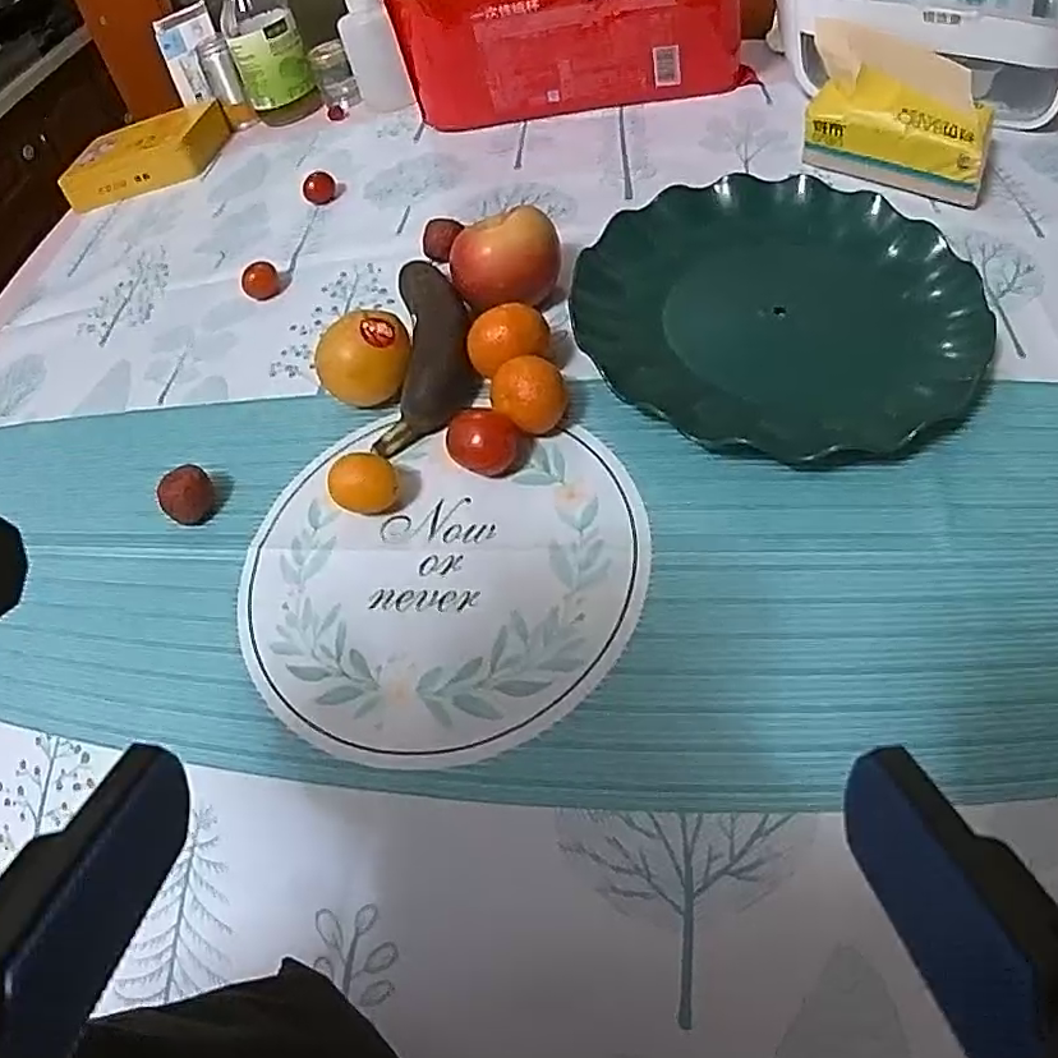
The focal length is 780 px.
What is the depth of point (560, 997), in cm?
25.2
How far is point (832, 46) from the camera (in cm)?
46.9
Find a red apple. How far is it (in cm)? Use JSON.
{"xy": [502, 257], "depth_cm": 42.5}
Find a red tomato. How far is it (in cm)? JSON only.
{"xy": [482, 442], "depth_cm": 38.0}
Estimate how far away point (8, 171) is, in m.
1.347
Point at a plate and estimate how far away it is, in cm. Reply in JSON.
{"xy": [794, 321], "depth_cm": 41.2}
